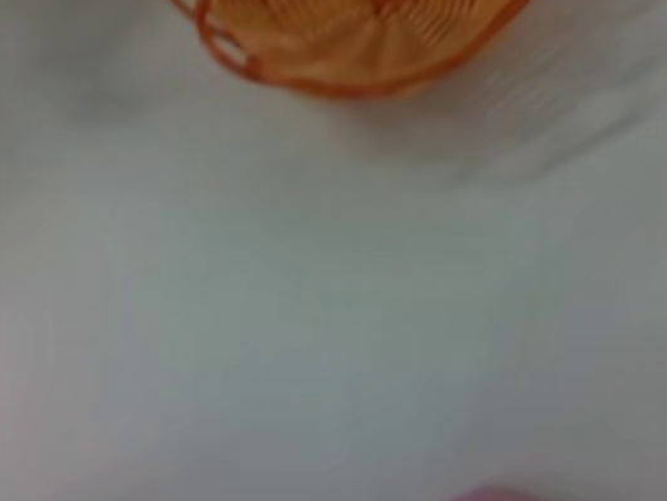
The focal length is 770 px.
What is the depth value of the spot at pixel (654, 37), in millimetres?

263 mm.

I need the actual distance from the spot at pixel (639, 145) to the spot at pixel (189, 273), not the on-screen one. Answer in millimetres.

160 mm.

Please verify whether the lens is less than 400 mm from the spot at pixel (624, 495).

Yep.

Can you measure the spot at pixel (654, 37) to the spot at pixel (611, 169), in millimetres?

47 mm.

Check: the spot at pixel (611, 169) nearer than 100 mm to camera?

Nope.

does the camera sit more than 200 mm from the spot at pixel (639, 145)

Yep.

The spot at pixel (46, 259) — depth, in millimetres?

286 mm.

